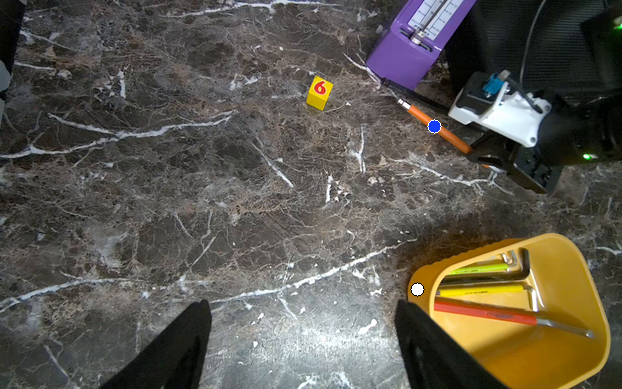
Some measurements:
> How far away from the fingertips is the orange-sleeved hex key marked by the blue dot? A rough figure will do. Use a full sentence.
The orange-sleeved hex key marked by the blue dot lies roughly 0.35 metres from the fingertips.
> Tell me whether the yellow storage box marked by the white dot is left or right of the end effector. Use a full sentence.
To line up with the yellow storage box marked by the white dot, the gripper must shift right.
